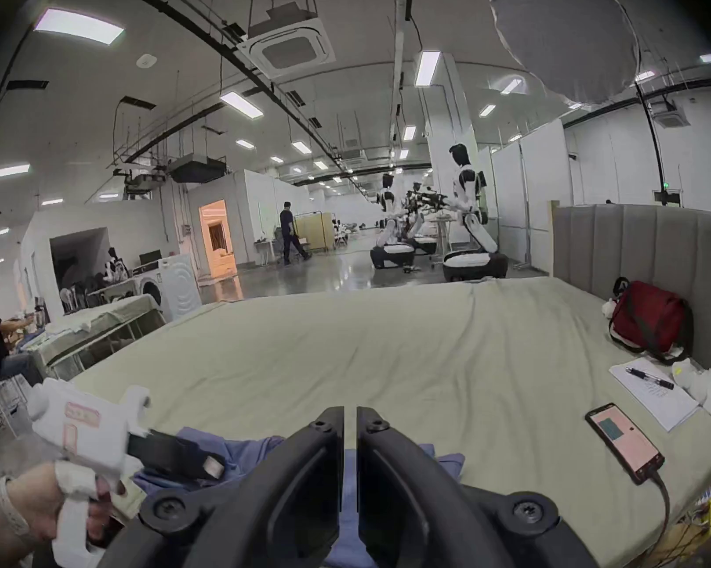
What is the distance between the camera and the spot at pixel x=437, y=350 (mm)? approximately 546 millimetres
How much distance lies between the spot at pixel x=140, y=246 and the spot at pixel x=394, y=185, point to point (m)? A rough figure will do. approximately 7.14 metres
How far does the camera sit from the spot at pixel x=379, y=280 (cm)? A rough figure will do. approximately 345 centimetres
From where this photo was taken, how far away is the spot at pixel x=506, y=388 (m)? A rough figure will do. approximately 0.37 metres
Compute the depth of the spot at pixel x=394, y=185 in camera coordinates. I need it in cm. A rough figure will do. approximately 385 centimetres
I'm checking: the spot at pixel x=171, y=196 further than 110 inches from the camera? yes
